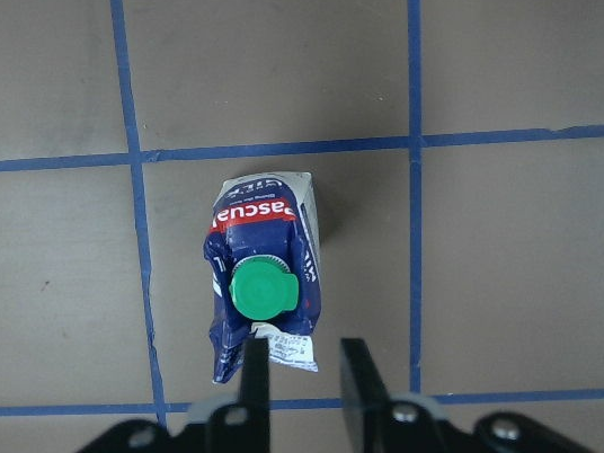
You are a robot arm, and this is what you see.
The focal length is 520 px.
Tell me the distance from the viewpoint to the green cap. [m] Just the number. 0.265
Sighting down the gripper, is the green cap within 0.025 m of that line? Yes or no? Yes.
